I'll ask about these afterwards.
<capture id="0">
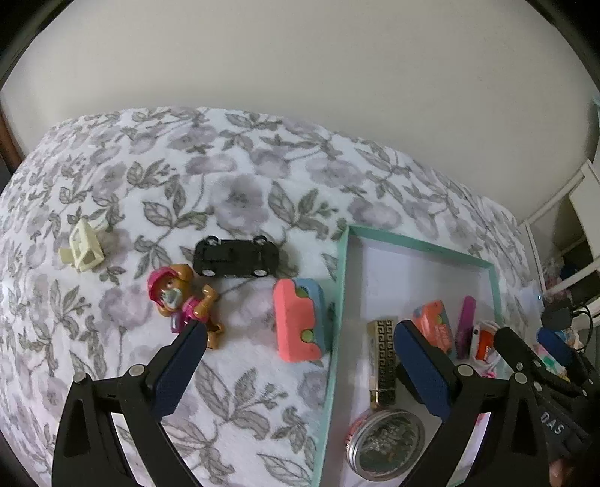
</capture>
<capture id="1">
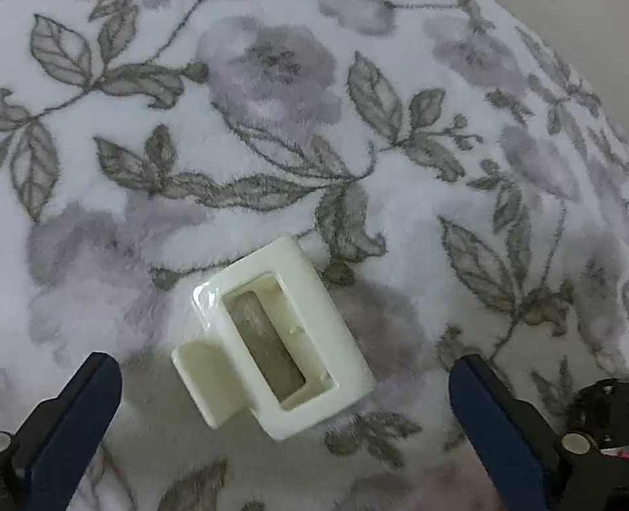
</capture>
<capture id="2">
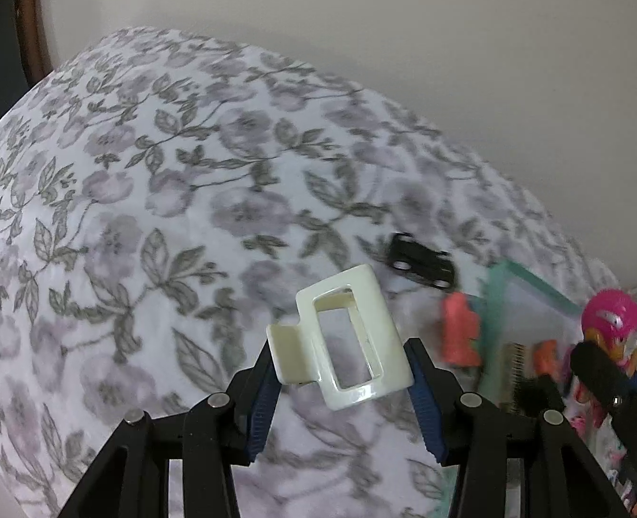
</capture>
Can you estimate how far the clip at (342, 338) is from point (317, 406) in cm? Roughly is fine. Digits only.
6
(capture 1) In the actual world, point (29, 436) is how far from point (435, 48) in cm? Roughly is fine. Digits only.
25
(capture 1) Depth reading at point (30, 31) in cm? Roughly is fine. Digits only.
13
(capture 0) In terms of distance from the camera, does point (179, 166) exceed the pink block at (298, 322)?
yes
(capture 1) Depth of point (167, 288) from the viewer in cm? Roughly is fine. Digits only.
13
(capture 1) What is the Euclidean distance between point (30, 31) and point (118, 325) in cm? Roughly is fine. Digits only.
14
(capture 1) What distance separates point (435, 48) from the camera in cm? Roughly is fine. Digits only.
20
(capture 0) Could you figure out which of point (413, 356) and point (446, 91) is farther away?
point (446, 91)
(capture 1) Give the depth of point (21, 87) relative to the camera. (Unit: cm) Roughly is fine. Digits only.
13
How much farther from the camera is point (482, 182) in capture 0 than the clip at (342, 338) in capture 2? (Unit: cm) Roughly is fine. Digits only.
11
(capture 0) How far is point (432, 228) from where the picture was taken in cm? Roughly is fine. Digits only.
27
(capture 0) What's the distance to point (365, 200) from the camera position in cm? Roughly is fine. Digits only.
26
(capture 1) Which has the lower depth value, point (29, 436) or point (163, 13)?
point (29, 436)
